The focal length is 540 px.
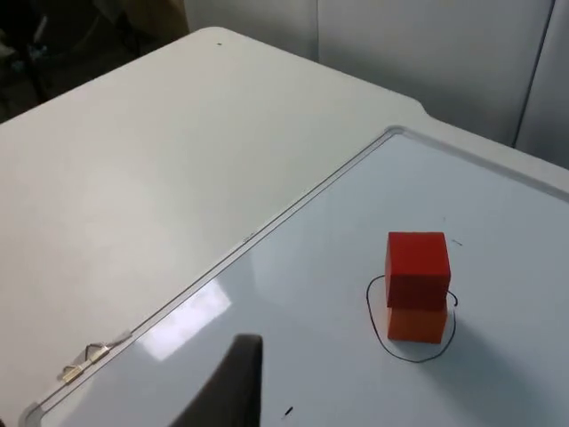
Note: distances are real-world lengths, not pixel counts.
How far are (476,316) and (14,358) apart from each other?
1.506 feet

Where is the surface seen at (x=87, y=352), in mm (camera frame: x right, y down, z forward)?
(-195, 123, 542)

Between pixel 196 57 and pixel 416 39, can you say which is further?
pixel 196 57

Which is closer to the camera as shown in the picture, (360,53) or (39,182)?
(39,182)

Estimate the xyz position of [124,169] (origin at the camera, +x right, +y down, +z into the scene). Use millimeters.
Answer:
(-221, -83, 758)

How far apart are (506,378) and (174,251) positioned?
0.374 meters

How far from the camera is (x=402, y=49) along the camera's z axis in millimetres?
862

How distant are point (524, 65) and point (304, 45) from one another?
0.419 metres

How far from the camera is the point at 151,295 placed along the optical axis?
589 mm

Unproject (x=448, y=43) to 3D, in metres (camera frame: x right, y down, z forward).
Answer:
(0.240, -0.271, 0.797)

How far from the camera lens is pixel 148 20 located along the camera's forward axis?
194.0cm

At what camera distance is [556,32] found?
67.8cm

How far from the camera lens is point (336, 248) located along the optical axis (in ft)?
2.017

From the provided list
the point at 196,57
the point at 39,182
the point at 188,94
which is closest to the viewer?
the point at 39,182

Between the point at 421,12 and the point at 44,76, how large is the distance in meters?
2.321

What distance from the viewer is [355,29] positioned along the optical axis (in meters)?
0.910

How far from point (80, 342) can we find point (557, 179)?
1.916 feet

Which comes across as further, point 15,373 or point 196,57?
point 196,57

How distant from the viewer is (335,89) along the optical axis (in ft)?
2.866

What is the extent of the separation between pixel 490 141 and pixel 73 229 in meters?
0.558

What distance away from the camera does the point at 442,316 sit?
486 mm

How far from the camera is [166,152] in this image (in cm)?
78.0

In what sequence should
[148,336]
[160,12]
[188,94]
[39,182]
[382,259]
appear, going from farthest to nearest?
[160,12], [188,94], [39,182], [382,259], [148,336]
